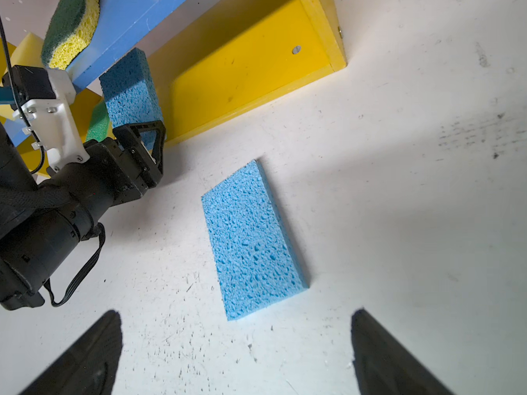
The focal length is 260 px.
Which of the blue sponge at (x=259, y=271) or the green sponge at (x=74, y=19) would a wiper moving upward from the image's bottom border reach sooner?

the blue sponge

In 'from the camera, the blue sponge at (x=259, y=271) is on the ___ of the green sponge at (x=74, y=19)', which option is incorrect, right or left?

left

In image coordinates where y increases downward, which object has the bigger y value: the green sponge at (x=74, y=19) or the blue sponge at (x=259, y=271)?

the blue sponge

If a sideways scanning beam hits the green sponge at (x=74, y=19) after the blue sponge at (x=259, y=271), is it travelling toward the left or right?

left

